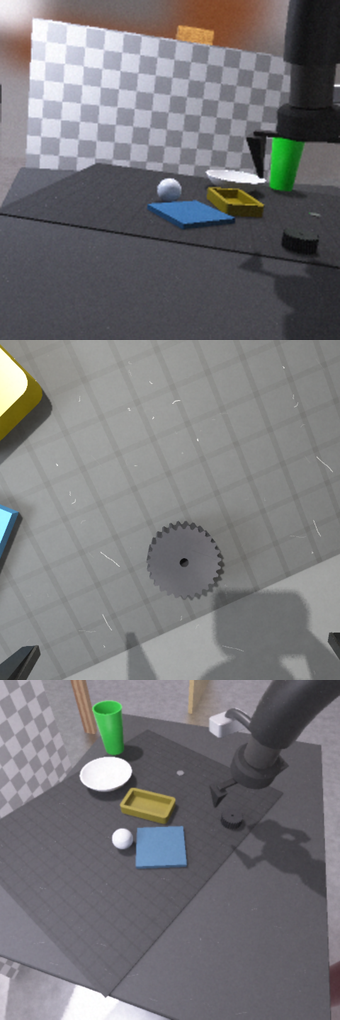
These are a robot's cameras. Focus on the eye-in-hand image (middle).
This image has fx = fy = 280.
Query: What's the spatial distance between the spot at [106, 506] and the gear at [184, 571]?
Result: Measured in 3D, the distance from the spot at [106, 506] to the gear at [184, 571] is 6.4 cm.
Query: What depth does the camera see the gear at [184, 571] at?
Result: The z-distance from the camera to the gear at [184, 571] is 16.9 cm.
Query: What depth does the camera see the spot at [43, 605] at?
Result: The spot at [43, 605] has a depth from the camera of 18.9 cm.
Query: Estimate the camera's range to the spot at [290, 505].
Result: From the viewpoint of this photo, the spot at [290, 505] is 18.5 cm away.
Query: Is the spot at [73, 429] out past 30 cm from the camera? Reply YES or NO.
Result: NO.
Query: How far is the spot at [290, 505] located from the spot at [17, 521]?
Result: The distance of the spot at [290, 505] from the spot at [17, 521] is about 17.6 cm.
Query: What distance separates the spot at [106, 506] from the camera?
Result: The camera is separated from the spot at [106, 506] by 18.3 cm.
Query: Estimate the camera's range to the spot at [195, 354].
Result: In camera coordinates, the spot at [195, 354] has a depth of 17.4 cm.
